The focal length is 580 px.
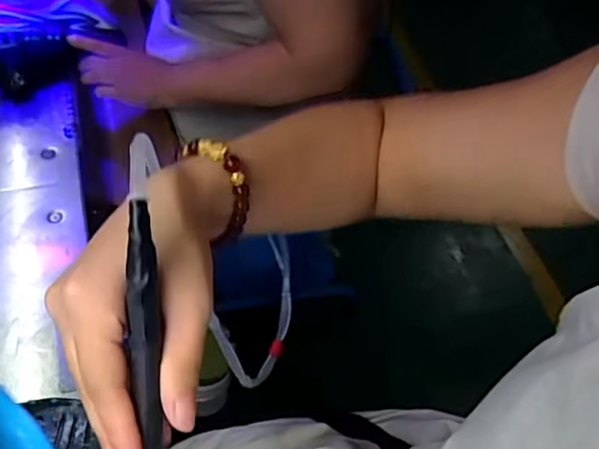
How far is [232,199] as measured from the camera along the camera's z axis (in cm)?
29.9

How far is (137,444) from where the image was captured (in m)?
0.219

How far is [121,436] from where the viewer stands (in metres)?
0.215

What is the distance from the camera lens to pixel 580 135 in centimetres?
26.8

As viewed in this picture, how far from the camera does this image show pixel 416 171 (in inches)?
13.55

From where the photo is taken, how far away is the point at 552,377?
0.250 m

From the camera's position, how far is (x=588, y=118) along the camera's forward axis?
0.868 feet

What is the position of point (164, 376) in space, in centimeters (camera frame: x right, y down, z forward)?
(-5.5, 6.1, 22.5)

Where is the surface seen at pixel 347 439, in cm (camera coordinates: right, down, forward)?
(3.6, 17.1, 46.0)

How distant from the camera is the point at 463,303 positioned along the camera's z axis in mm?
1634

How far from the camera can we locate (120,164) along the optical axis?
896mm
